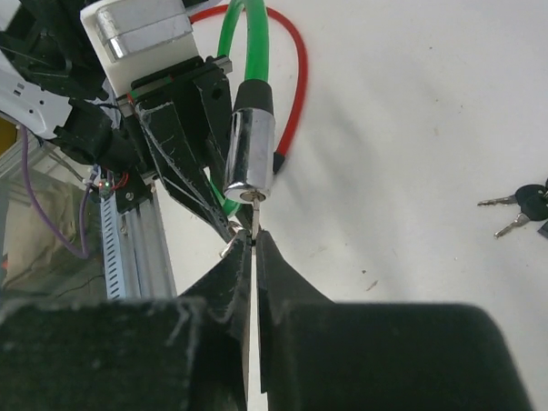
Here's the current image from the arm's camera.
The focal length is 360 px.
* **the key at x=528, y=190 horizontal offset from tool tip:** 246 mm to the right
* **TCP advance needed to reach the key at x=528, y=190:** 124 mm
